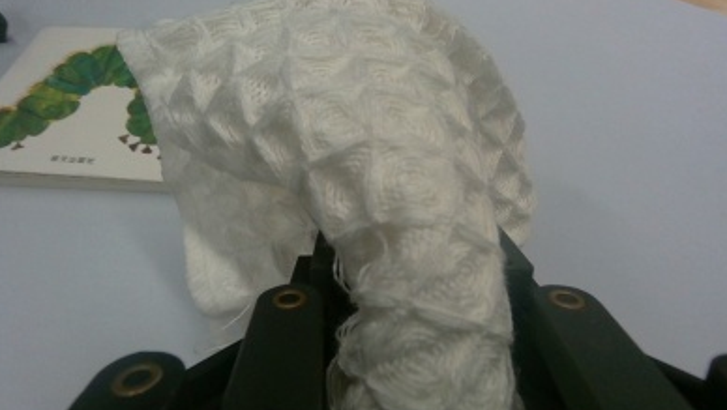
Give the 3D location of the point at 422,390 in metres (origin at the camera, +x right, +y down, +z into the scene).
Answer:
(0.009, 0.029, 0.062)

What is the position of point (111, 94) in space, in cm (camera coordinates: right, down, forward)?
(-15.7, -6.9, 25.3)

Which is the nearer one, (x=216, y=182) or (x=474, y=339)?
(x=474, y=339)

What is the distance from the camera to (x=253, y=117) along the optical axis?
8.6 centimetres

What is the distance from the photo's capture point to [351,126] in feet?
0.249

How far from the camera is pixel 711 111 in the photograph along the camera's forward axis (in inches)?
9.15

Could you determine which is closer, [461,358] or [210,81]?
[461,358]

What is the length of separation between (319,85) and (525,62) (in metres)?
0.226

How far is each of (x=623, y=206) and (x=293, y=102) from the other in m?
0.192

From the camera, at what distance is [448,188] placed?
7.2 cm

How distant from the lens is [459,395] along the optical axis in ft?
0.204

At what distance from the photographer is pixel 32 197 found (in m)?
0.232

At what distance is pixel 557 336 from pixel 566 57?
25.5 cm

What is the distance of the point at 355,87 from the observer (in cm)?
8.0

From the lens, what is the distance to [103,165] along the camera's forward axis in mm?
224

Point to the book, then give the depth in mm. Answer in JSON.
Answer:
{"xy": [64, 124], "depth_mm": 240}

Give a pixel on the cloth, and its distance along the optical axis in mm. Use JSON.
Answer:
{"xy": [362, 173], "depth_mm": 73}

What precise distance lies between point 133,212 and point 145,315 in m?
0.062

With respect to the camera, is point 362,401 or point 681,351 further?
point 681,351
